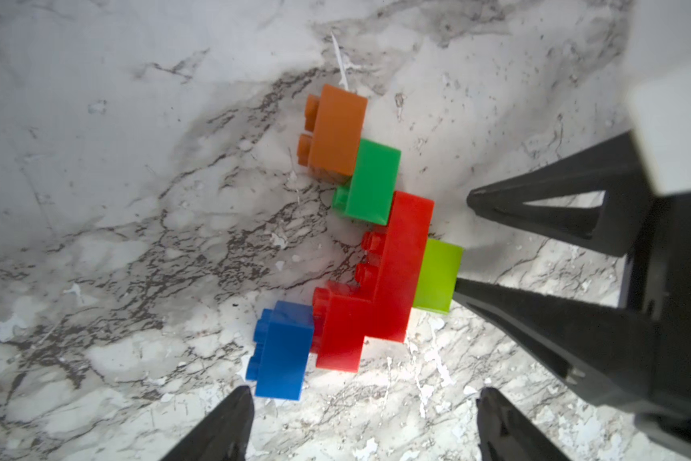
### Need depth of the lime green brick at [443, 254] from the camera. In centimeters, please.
12.7 cm.

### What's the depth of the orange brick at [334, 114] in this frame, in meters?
0.109 m.

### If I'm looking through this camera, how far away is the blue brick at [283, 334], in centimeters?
11.2 cm.

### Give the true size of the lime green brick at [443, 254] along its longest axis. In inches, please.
1.2 in.

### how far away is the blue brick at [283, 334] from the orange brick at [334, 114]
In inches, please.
3.4 in.

